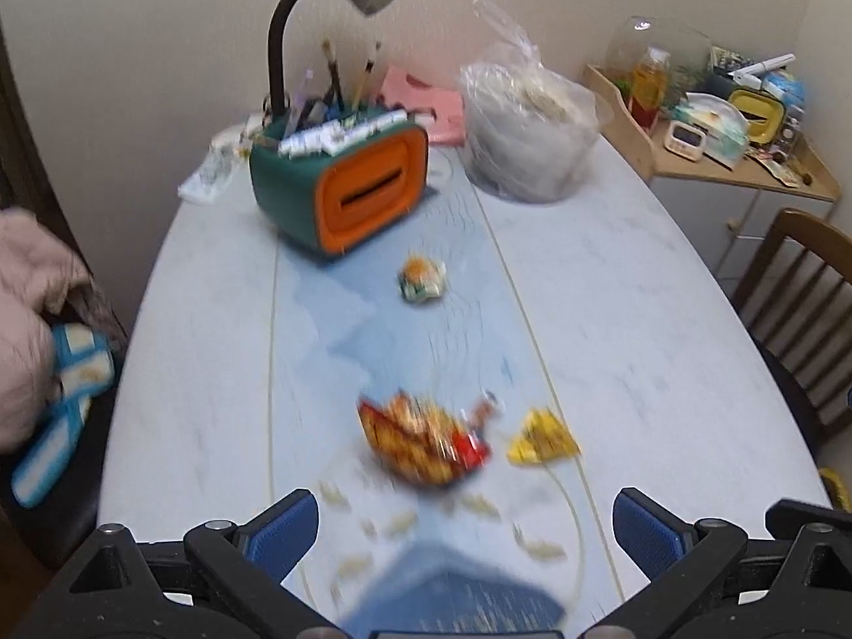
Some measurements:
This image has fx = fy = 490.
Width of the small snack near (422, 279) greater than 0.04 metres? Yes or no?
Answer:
yes
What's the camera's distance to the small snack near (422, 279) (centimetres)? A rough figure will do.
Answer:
about 55 centimetres
